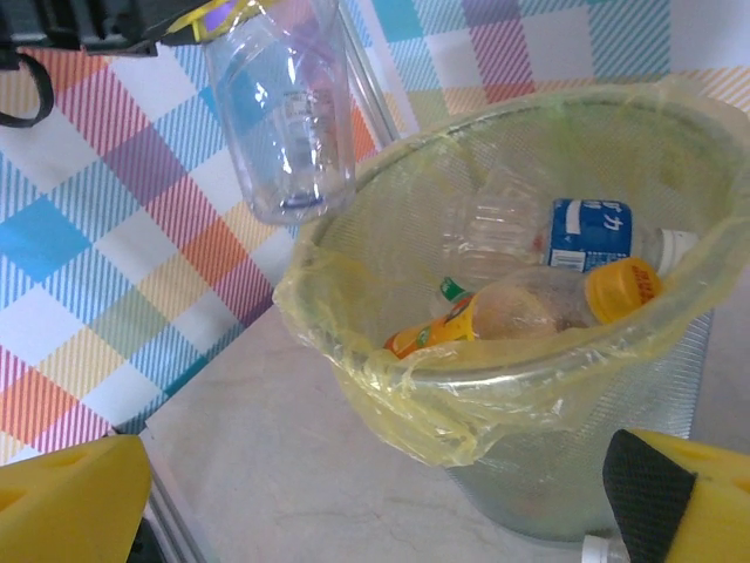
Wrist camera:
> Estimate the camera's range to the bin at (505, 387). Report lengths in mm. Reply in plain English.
That's 195 mm.
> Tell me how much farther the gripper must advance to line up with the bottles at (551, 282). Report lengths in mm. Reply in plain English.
Roughly 149 mm.
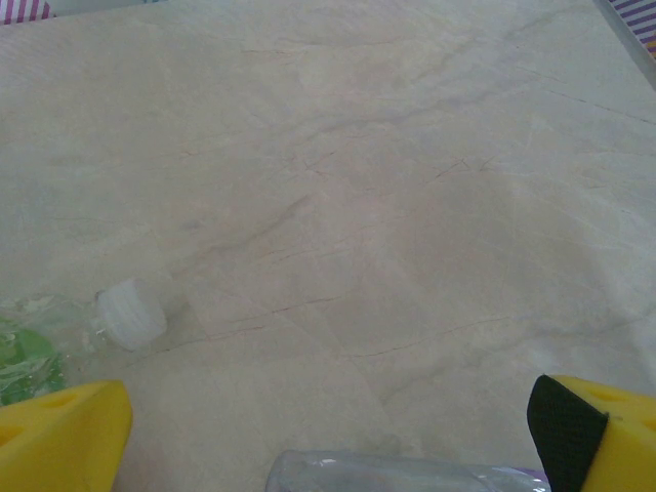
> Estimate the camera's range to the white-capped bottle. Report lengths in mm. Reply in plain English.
That's 183 mm.
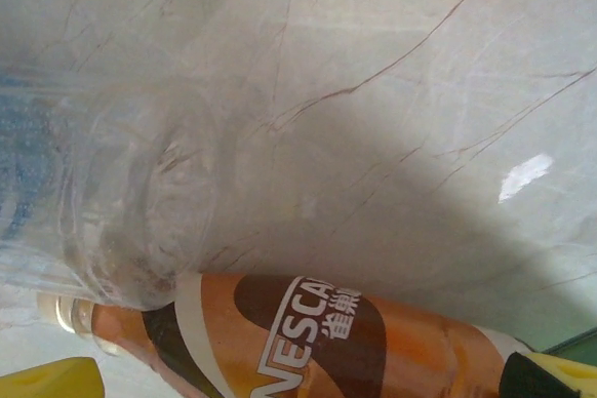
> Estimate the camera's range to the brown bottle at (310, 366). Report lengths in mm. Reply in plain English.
That's 102 mm.
